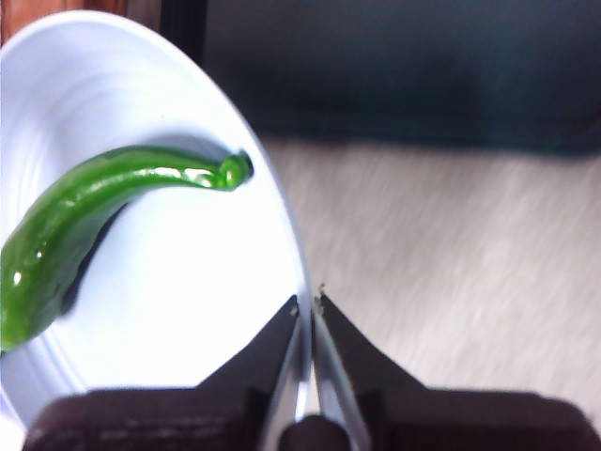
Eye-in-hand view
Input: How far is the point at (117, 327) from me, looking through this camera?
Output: Its depth is about 7.7 in.
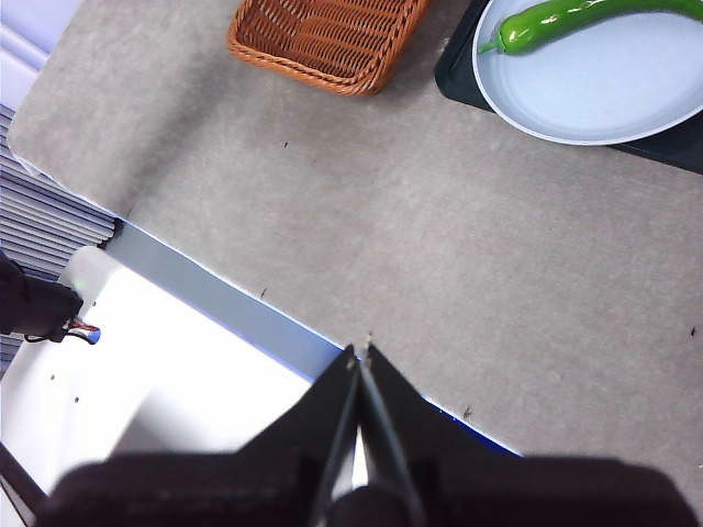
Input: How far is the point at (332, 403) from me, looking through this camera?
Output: Its depth is about 3.8 in.
